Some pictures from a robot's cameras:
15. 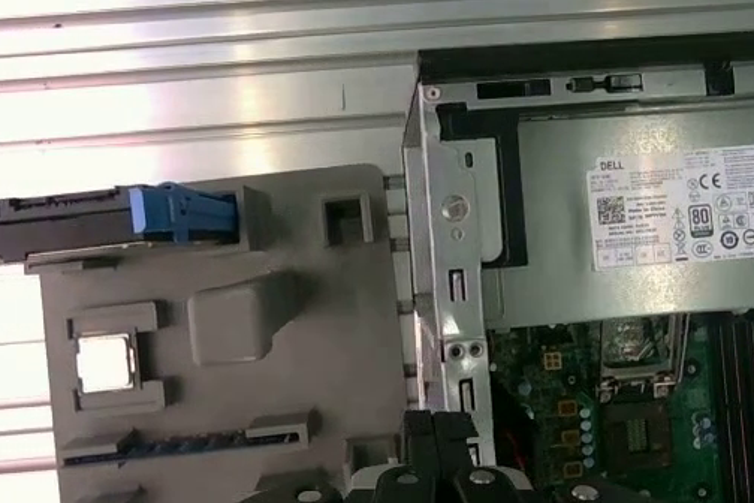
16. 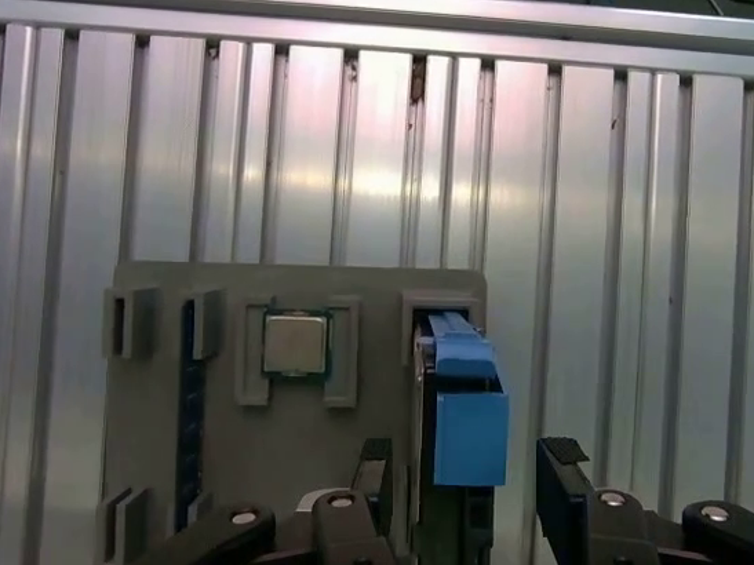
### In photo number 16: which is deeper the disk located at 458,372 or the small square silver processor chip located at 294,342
the small square silver processor chip

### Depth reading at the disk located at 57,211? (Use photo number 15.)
about 22.2cm

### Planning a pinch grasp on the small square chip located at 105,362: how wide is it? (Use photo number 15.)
about 3.4cm

